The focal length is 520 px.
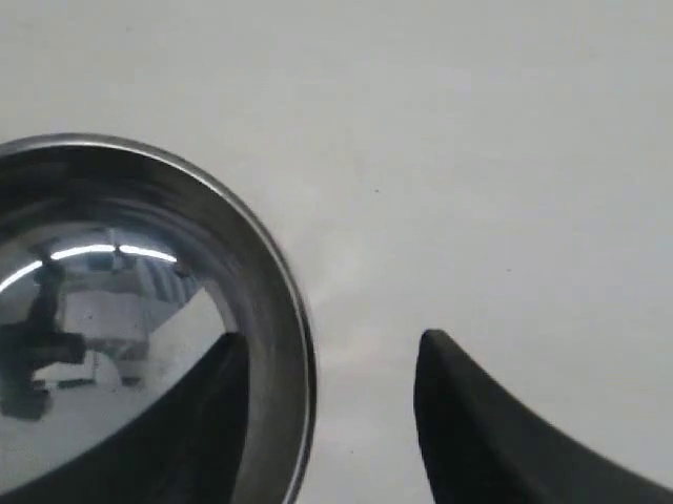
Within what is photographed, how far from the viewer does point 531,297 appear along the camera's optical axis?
7.29 inches

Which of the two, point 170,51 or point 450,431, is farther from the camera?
point 170,51

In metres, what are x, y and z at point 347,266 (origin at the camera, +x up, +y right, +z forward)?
(-0.013, 0.005, 0.190)

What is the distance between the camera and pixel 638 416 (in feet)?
0.59

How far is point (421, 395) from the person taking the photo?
0.367 ft

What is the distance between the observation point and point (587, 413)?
0.18 metres

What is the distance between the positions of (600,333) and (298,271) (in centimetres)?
10.9

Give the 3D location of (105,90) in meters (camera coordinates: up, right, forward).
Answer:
(0.054, -0.088, 0.201)

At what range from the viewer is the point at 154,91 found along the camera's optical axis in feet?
0.66

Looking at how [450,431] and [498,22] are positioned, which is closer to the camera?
[450,431]

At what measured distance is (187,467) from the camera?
0.07m

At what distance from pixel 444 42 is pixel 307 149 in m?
0.07

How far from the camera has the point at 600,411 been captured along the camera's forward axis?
0.18 metres

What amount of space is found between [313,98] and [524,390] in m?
0.13

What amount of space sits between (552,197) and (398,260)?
0.06 meters

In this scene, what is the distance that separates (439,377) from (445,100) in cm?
12.5

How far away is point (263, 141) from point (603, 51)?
0.428 ft

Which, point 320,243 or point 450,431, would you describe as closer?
point 450,431

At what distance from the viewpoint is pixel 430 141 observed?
0.634 feet

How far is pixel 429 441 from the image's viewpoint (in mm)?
106

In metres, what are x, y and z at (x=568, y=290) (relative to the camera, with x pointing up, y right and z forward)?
(-0.021, 0.083, 0.185)
